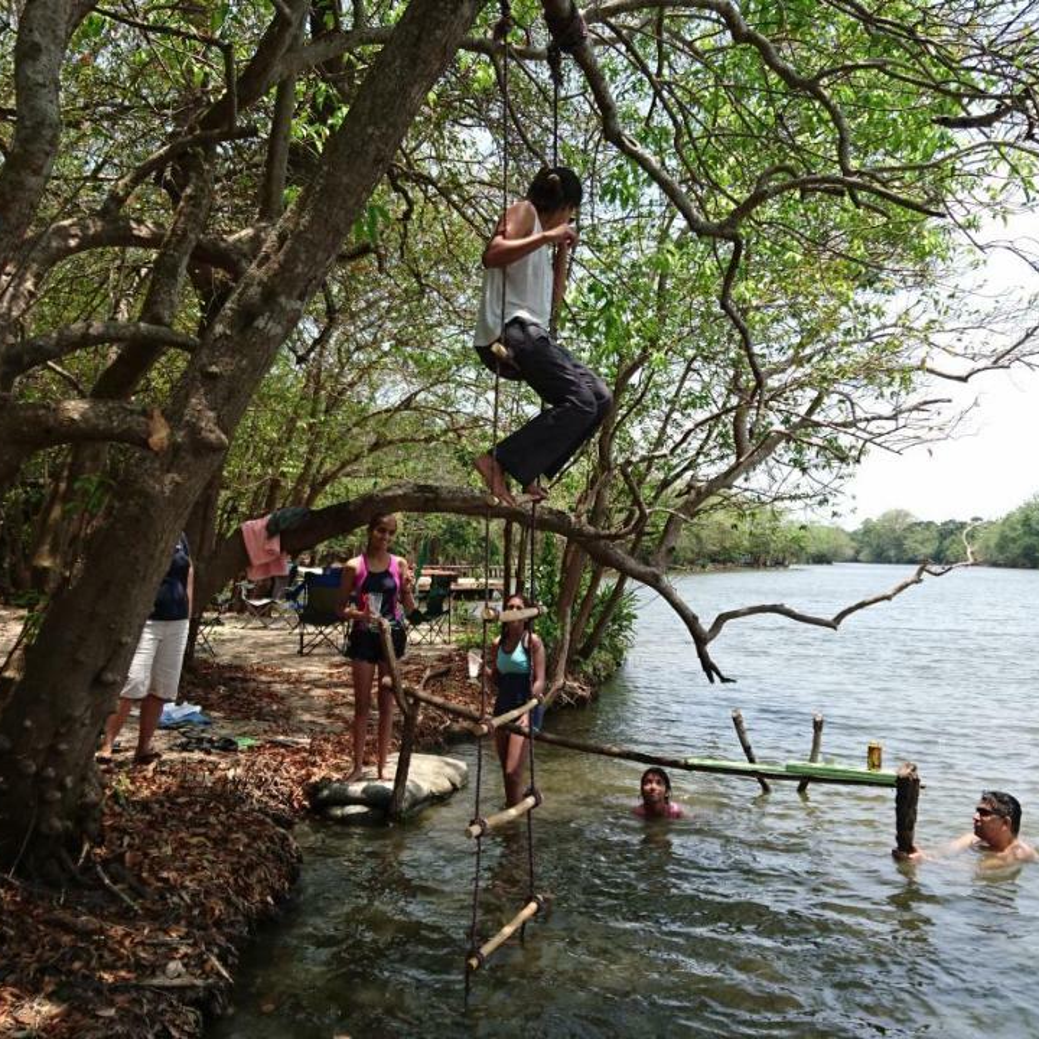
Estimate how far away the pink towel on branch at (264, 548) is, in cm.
576.4
